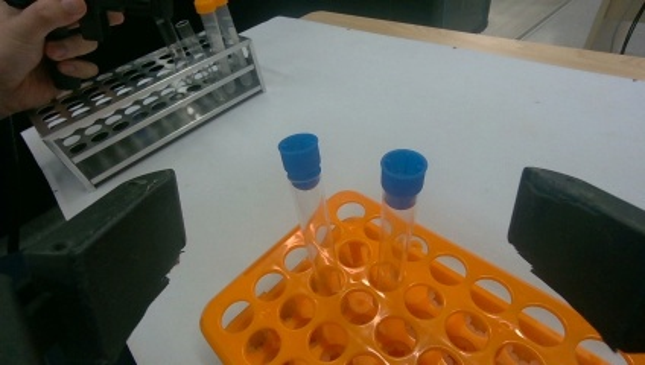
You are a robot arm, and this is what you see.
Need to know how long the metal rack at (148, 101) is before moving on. 24.1 cm
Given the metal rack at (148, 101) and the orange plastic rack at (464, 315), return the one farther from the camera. the metal rack
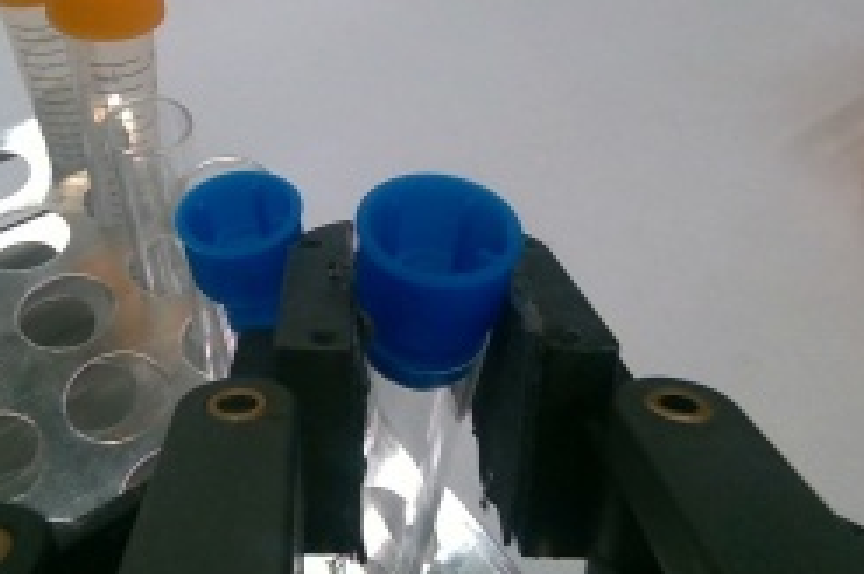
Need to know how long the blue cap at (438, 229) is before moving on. 2.6 cm
